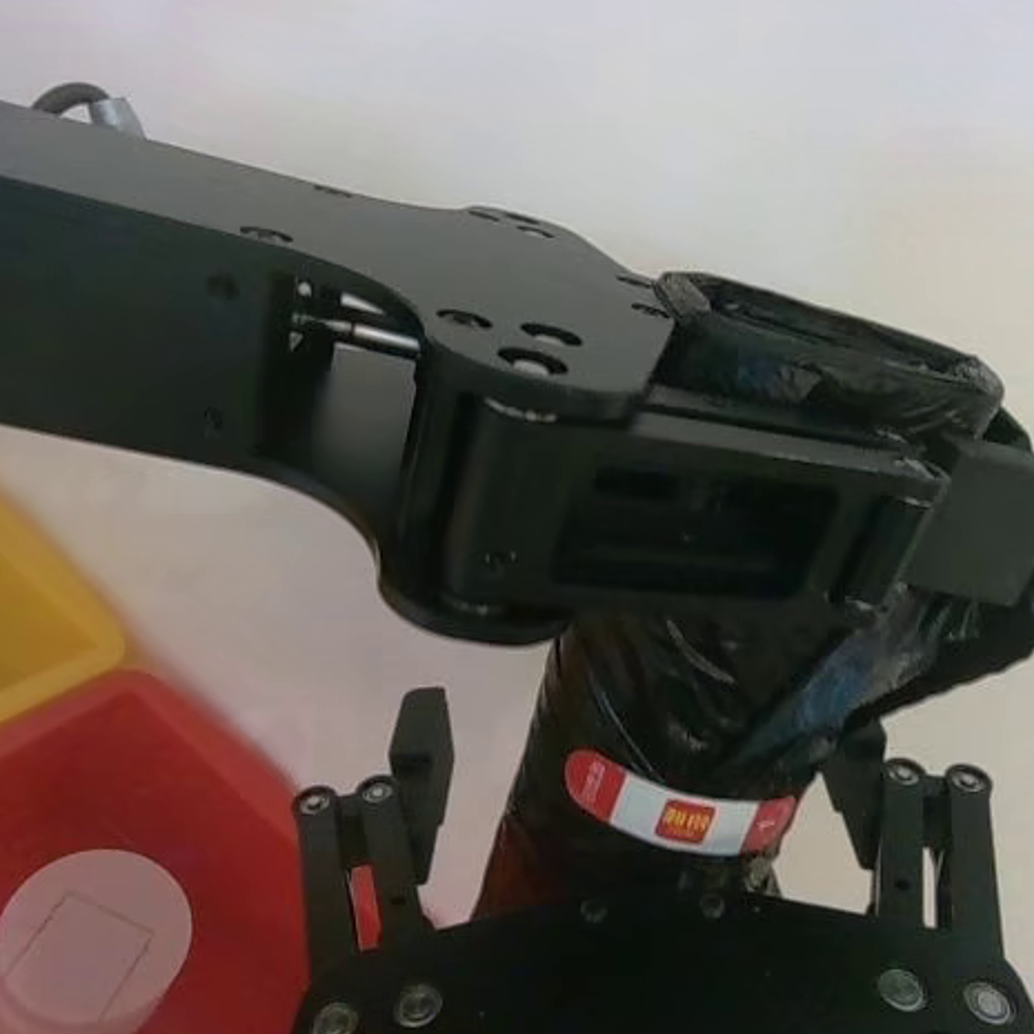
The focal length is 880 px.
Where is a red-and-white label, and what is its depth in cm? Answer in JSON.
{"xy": [632, 803], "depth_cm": 12.4}
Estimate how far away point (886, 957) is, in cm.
10.4
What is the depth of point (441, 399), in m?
0.070
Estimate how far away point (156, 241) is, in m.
0.075
